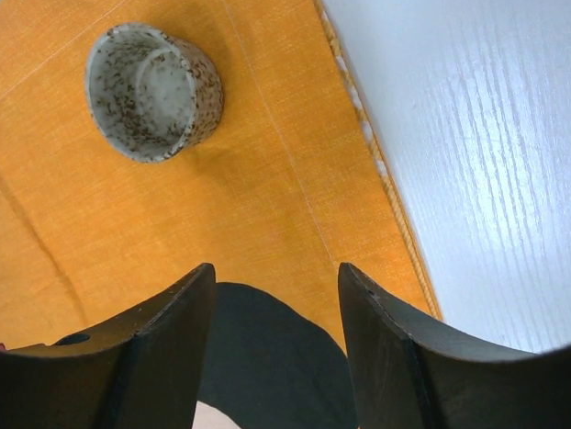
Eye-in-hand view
Question: If you stretched a string from the point at (173,115) straight to the point at (27,39), how long would it be, in inches?
Answer: Roughly 4.7 inches

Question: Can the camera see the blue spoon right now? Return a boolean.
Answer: False

Question: What's the depth of the speckled cup in this frame, in inches? It may not be in the frame, in which case answer 'skip'.
Answer: Roughly 8.9 inches

Question: If I'm looking through this camera, how far away is the point at (18,124), in inches?
Answer: Roughly 10.7 inches

